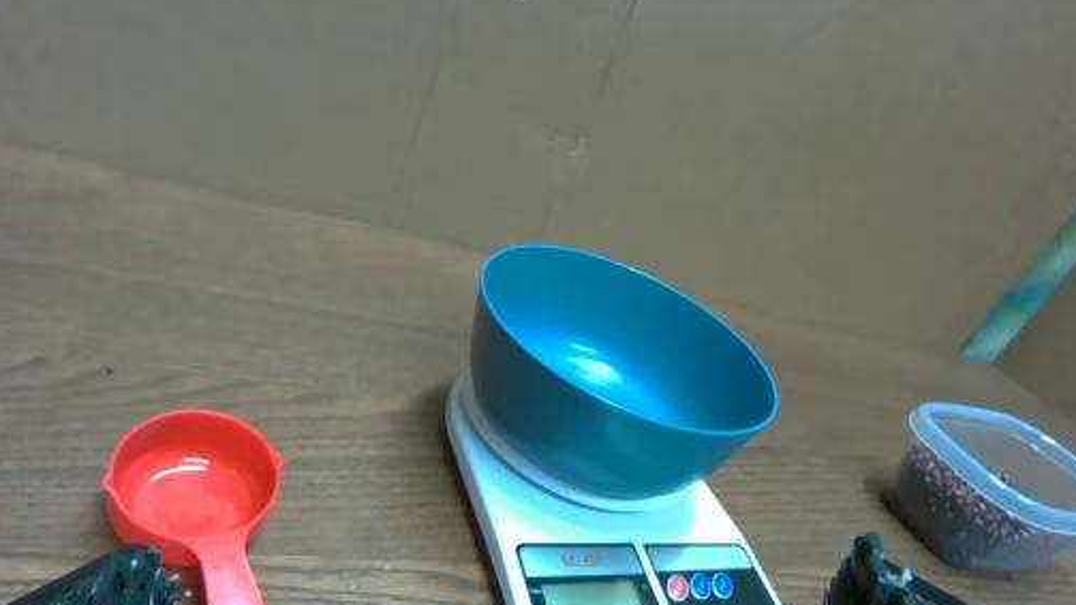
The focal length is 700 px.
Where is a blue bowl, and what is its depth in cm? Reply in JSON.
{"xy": [623, 383], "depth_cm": 44.7}
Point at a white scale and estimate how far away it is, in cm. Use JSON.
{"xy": [638, 593], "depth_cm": 32.6}
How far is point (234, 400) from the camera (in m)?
0.364
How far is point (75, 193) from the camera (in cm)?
48.0
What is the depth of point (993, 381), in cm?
92.6
